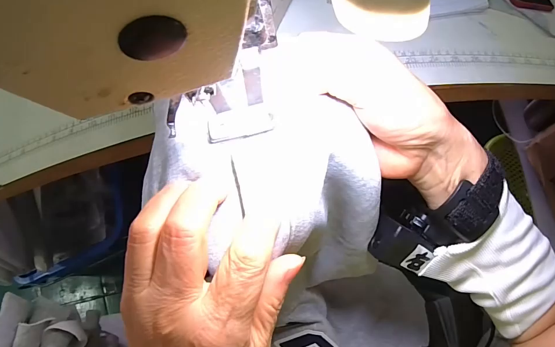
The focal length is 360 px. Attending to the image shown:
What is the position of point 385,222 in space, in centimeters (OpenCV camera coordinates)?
(7.6, 3.3, 24.3)

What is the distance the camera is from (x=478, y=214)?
0.195 metres

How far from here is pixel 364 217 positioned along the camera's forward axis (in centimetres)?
21.7

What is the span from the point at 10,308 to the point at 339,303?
44.4 centimetres

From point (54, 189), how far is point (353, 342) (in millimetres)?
633

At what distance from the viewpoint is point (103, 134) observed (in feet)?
1.110

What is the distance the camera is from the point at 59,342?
0.309 metres

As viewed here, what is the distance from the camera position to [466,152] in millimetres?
192

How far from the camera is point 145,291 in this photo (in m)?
0.139

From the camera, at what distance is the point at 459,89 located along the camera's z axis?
0.324 metres

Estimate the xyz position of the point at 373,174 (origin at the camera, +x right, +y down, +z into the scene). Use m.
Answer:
(0.054, 0.000, 0.197)

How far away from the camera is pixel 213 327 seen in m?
0.133

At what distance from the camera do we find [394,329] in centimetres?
45.3

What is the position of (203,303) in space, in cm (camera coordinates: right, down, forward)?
(-3.1, 5.3, 13.8)

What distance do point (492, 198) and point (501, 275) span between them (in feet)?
0.202
